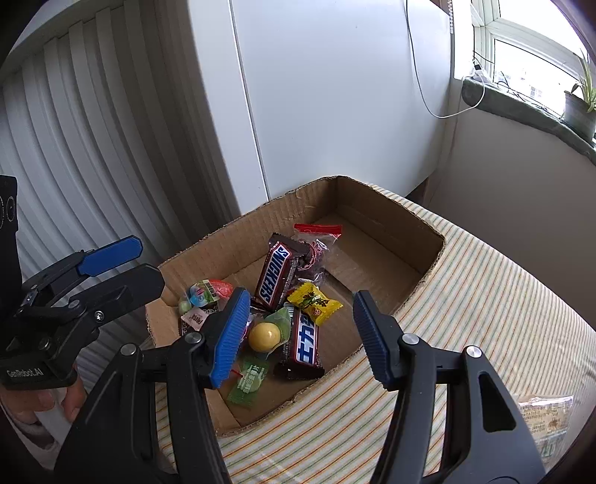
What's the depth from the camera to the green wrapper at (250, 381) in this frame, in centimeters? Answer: 16.2 cm
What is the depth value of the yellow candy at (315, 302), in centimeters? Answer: 19.3 cm
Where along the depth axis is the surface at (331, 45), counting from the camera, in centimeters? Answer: 19.5 cm
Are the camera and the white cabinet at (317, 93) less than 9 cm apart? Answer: no
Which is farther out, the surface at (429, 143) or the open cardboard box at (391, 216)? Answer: the surface at (429, 143)
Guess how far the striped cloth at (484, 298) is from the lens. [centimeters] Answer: 19.3 cm
